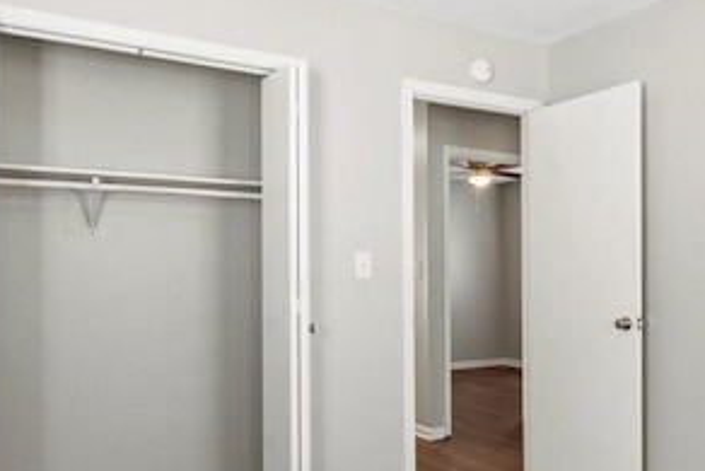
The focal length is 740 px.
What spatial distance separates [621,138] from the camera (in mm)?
3426

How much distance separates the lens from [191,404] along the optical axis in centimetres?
396

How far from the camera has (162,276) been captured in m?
3.93

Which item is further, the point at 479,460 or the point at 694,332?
the point at 479,460

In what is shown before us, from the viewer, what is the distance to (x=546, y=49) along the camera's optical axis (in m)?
4.18

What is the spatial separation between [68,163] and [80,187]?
0.23 meters

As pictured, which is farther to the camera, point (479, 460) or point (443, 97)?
point (479, 460)

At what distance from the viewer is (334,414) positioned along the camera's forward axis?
3.48m

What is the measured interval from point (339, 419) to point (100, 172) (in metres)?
1.60

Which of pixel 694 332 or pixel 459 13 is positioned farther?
pixel 459 13

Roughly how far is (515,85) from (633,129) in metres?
0.88

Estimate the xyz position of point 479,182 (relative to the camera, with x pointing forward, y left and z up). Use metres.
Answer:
(8.68, -1.54, 0.63)

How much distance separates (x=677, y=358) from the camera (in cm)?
323

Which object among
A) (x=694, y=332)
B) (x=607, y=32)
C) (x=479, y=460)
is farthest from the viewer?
(x=479, y=460)

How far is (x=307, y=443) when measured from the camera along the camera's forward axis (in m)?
3.23

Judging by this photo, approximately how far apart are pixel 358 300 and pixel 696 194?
5.43 ft

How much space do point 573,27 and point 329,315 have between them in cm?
200

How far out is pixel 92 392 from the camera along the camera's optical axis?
3770mm

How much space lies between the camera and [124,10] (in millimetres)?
3189

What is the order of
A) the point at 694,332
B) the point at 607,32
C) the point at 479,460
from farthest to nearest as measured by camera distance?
the point at 479,460
the point at 607,32
the point at 694,332

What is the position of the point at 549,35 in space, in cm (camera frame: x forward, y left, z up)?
(403, -110, 111)

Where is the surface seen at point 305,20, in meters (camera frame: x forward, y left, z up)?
(3.54, 0.19, 0.98)

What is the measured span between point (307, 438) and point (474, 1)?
218 cm
